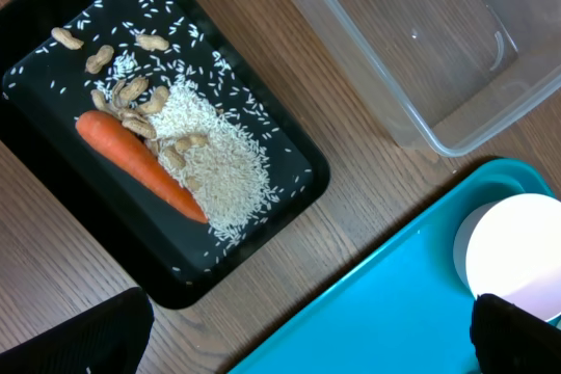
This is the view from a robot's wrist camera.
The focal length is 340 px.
For alignment with the cup at (521, 248), would you move the gripper left or right? Answer in a sentence. The side of the gripper that the cup at (521, 248) is on is the right.
Distance from the jaw tips to the carrot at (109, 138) along the approach axis? Answer in a sentence. The carrot lies ahead of the gripper tips, along the gripper axis, by 7.8 inches.
gripper has to go left to reach the black tray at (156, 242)? Yes or no? Yes.
Left or right: where is the carrot relative to the jaws? Answer in a sentence. The side of the gripper that the carrot is on is the left.
How far in front of the end effector tip, along its axis, is the cup at (521, 248)? Answer in a sentence. The approach depth from the fingertips to the cup at (521, 248) is about 7.9 inches.
How far does the hand need to go straight ahead to be even with the black tray? Answer in a sentence. The gripper's remaining advance to be level with the black tray is 7.3 inches.
